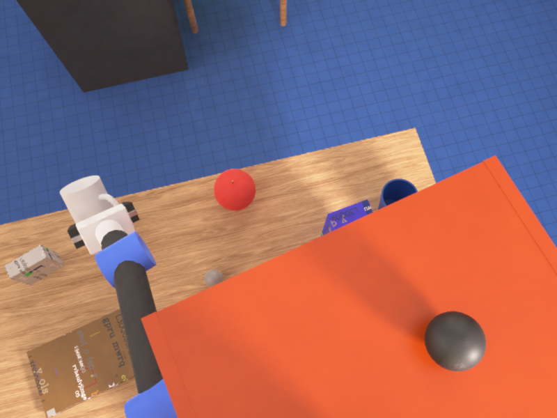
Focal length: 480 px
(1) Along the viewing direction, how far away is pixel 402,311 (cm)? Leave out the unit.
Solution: 38
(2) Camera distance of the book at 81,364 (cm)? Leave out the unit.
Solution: 85
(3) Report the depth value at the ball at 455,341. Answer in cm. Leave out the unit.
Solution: 33
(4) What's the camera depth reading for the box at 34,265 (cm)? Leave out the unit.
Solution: 86
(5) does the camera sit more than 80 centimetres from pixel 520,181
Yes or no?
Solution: yes
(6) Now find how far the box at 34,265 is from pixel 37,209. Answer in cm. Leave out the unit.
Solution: 108
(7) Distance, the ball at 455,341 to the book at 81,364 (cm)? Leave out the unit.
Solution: 73
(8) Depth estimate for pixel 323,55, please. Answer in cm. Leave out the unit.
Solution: 203
